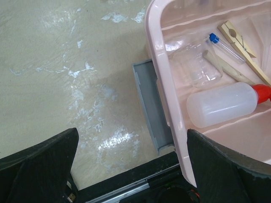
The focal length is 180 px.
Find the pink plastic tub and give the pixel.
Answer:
(161, 76)

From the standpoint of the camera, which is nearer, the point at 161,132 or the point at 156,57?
the point at 156,57

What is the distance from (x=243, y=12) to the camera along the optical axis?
0.298 meters

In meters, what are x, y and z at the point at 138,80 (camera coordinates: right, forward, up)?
(0.003, 0.186, 0.021)

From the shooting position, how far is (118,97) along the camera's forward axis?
1.040ft

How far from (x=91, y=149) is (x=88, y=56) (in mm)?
160

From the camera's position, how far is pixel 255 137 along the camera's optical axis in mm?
259

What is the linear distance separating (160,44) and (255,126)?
223 millimetres

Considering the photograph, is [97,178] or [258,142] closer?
[258,142]

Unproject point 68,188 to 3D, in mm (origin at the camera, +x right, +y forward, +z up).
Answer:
(-118, 323, -154)

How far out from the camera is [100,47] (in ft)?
0.985

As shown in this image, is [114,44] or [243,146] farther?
[114,44]

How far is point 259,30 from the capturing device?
0.327 m

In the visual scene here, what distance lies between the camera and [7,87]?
0.290 metres

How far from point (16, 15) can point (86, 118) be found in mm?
189

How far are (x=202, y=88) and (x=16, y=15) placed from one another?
0.324 m

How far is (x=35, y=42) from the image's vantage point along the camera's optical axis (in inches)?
11.26

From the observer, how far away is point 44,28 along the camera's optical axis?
0.933ft
